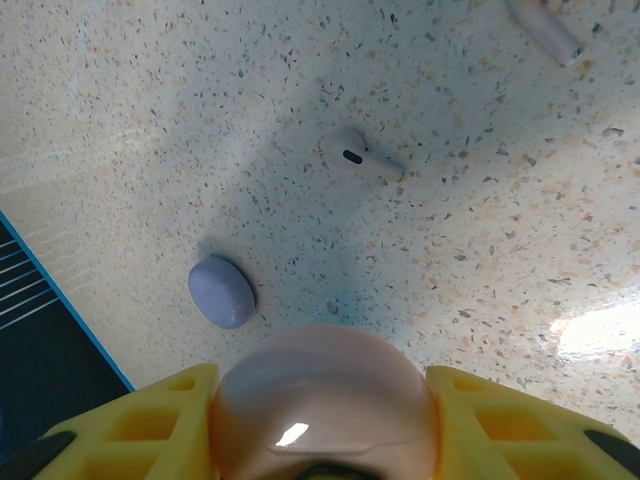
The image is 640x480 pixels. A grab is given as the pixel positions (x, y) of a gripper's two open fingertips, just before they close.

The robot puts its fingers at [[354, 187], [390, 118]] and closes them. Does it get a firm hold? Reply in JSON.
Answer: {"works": true}

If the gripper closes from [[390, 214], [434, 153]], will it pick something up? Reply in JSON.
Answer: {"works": false, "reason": "slips"}

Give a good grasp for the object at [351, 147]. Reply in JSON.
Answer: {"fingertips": [[354, 182], [385, 121]]}

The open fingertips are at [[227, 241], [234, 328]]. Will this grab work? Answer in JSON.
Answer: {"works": true}

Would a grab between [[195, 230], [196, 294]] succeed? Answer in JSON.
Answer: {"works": false, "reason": "slips"}

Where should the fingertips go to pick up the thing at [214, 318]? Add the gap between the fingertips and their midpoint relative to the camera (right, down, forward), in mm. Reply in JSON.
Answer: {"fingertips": [[198, 243], [261, 332]], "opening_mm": 71, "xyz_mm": [-59, 29, 255]}

